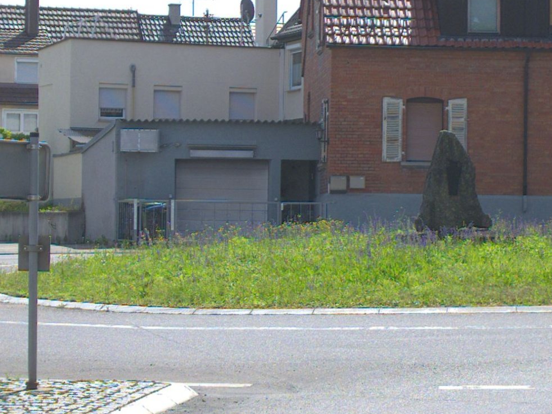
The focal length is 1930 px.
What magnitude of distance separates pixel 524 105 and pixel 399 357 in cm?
2980

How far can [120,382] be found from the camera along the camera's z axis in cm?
1378

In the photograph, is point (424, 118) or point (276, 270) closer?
point (276, 270)

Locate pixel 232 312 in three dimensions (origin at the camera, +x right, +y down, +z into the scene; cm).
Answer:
(-50, 123, 2265)

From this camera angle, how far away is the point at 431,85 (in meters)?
45.9

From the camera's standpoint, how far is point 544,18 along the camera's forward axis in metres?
46.2

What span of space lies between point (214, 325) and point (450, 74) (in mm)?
26097

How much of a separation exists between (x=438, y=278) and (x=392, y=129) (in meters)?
22.1

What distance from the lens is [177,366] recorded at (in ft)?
53.4

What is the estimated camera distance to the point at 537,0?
4619cm

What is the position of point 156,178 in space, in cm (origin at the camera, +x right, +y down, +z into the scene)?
(-298, -70, 4788)

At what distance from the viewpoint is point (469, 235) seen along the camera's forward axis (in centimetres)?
2751

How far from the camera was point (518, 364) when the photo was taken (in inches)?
628

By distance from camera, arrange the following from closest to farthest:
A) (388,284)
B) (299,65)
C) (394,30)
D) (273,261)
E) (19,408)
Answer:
(19,408) → (388,284) → (273,261) → (394,30) → (299,65)

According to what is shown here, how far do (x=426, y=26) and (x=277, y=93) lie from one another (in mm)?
14090

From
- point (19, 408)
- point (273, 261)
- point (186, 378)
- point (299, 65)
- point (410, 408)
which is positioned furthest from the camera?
point (299, 65)

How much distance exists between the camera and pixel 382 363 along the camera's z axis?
1636 centimetres

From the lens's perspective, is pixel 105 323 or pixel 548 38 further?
pixel 548 38

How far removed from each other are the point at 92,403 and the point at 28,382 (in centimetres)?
130

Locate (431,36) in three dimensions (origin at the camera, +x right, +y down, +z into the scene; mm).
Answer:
(3680, -3994, 45727)

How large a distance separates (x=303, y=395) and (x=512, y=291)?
9.43 meters

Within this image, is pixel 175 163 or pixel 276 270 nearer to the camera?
pixel 276 270

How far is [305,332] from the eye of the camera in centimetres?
1952
